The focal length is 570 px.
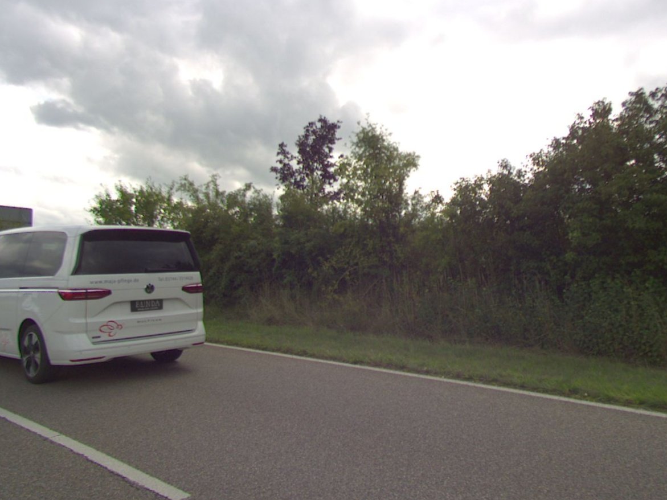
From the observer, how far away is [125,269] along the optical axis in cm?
593

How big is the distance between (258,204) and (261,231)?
168 centimetres

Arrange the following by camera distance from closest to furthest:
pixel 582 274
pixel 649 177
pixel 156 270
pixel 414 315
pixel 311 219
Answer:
pixel 156 270 → pixel 649 177 → pixel 582 274 → pixel 414 315 → pixel 311 219

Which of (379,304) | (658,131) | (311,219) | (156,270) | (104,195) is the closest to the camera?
(156,270)

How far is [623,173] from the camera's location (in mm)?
8120

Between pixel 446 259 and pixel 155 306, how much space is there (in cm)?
688

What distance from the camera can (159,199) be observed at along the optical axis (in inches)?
728

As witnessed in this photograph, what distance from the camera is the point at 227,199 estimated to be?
14.5 meters

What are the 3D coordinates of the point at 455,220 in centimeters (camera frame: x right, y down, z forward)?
(240, -56, 1093)

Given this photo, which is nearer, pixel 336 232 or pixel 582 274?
pixel 582 274

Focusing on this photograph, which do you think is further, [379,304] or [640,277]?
[379,304]

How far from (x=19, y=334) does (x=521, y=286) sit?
7746 mm

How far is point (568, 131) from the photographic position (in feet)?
34.3

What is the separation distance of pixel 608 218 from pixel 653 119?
2068 millimetres

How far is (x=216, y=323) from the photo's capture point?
6.54m

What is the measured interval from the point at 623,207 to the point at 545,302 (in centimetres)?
197

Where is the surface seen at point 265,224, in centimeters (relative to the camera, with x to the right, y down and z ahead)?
(-171, -64, 1456)

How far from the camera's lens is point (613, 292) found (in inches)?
336

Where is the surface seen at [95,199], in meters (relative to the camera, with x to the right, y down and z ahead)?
(-7.34, -1.54, 18.37)

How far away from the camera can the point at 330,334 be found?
36.4ft

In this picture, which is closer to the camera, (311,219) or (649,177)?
(649,177)

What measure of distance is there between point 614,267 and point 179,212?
11.7 metres

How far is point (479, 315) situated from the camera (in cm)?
941
